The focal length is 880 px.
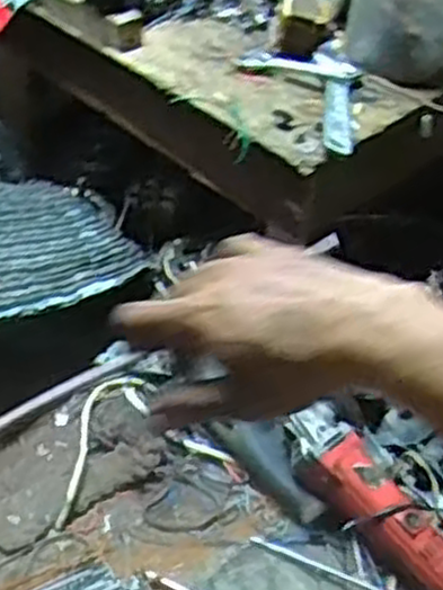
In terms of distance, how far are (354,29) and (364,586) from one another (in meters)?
0.654

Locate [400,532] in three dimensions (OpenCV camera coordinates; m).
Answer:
(0.192, 0.254, 0.939)

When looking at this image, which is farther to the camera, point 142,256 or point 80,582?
point 142,256

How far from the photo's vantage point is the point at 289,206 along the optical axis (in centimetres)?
100.4

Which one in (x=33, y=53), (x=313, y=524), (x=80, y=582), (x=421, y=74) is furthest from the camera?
(x=33, y=53)

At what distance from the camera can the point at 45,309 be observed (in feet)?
3.296

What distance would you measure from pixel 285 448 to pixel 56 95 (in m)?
0.688

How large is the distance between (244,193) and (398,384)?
67.0 cm

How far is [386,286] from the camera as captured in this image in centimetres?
43.2

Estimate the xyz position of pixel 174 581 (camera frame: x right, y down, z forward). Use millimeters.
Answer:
(-49, 304, 905)

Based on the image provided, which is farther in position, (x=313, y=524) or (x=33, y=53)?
(x=33, y=53)

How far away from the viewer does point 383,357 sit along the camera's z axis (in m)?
0.410

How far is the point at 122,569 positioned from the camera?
923mm

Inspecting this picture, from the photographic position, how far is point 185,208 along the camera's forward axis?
123.6 centimetres

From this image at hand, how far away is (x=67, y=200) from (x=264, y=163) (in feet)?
1.075

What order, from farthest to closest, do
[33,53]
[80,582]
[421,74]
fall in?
1. [33,53]
2. [421,74]
3. [80,582]

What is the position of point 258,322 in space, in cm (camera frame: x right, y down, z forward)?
(1.8, 1.4, 43.1)

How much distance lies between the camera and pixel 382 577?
3.154 ft

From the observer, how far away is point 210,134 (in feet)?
3.505

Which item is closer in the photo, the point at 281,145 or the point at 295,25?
the point at 281,145

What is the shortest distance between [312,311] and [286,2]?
79.2 centimetres

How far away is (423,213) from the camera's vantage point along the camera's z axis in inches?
58.93

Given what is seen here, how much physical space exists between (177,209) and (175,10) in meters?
0.256
